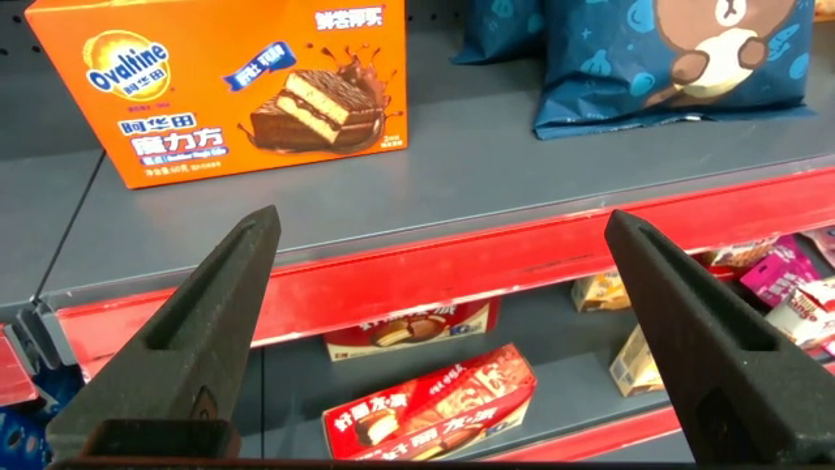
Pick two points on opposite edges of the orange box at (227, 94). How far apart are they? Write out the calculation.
Actual size: about 18.0 cm
Edge pixels: (72, 94), (405, 94)
Apparent size = 405 - 72 = 333 px
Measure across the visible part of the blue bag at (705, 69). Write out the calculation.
Actual size: about 17.6 cm
Edge pixels: (548, 69), (806, 69)
Apparent size = 806 - 548 = 258 px
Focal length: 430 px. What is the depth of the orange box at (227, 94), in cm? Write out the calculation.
Depth = focal length * actual size / apparent size = 430 * 18.0 / 333 = 23.2 cm
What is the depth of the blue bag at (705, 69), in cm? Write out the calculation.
Depth = focal length * actual size / apparent size = 430 * 17.6 / 258 = 29.3 cm
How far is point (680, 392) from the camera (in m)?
0.089
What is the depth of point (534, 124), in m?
0.307
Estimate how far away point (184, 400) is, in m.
0.069
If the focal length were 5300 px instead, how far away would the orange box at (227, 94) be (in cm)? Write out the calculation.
Depth = focal length * actual size / apparent size = 5300 * 18.0 / 333 = 286.5 cm
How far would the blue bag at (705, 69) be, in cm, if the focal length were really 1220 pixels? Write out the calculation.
Depth = focal length * actual size / apparent size = 1220 * 17.6 / 258 = 83.2 cm
